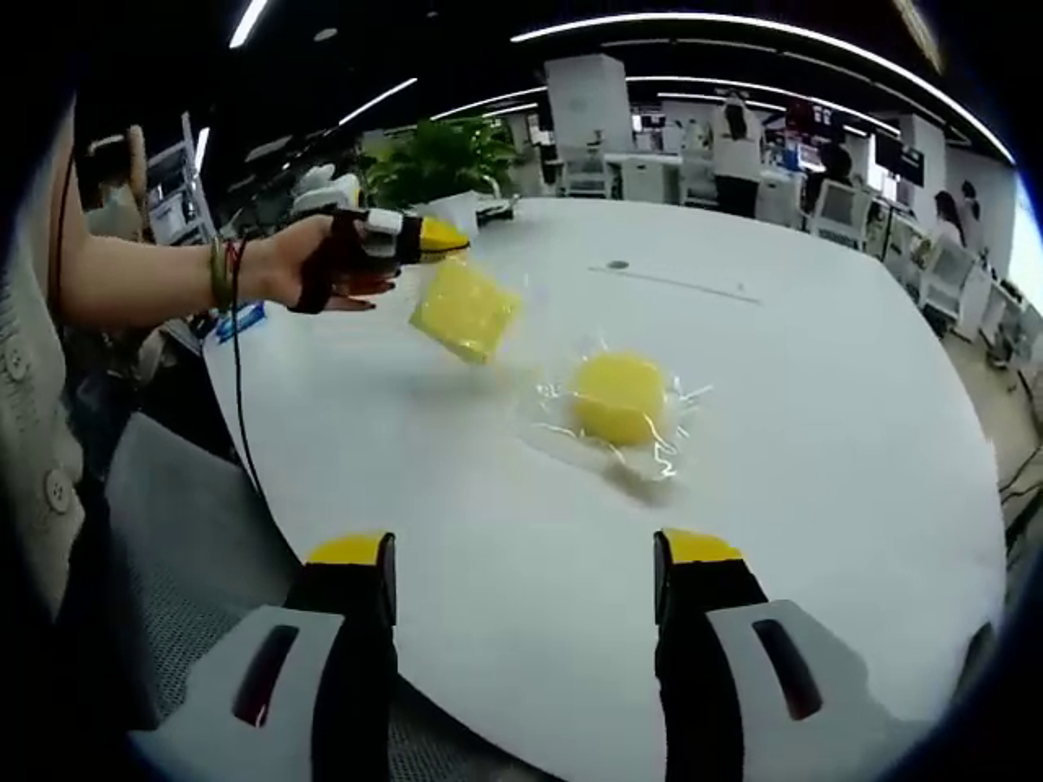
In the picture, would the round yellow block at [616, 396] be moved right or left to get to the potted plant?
left
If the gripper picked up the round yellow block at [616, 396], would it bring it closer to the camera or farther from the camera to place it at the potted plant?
farther
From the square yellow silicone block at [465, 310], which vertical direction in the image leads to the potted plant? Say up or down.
up
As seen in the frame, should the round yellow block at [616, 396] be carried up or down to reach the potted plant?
up
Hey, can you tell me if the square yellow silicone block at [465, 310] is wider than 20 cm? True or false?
false
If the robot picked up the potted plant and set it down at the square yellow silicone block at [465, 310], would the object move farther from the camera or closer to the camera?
closer
